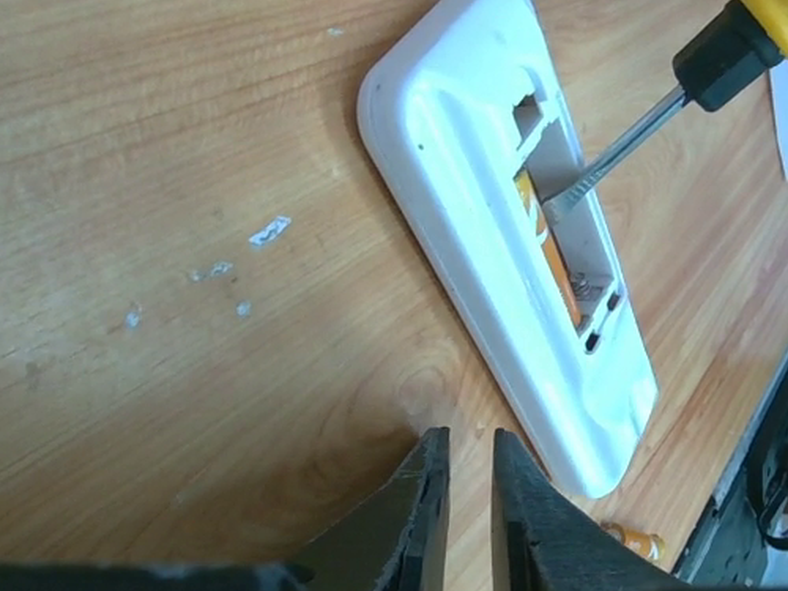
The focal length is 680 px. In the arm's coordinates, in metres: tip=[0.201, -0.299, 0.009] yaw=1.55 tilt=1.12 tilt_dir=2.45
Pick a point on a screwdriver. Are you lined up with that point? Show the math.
Screwdriver: at (763, 29)
Going straight down, the gripper lands at: (437, 437)
Gap right in the picture ≈ 0.013 m
Gap up in the picture ≈ 0.080 m
Picture right, in the arm's axes = (cos(yaw), sin(yaw)) = (cos(1.55), sin(1.55)) = (0.021, 1.000)
Picture up, in the arm's axes = (-sin(yaw), cos(yaw)) = (-1.000, 0.021)
Move = gap right × picture right + gap up × picture up = 0.013 × (0.021, 1.000) + 0.080 × (-1.000, 0.021) = (-0.080, 0.015) m
New position = tip + move = (0.201, -0.299) + (-0.080, 0.015) = (0.121, -0.284) m
Distance to move = √((-0.080)² + 0.015²) = 0.081 m
Lined up (within 0.02 m)? 0.081 ≥ 0.02, so no
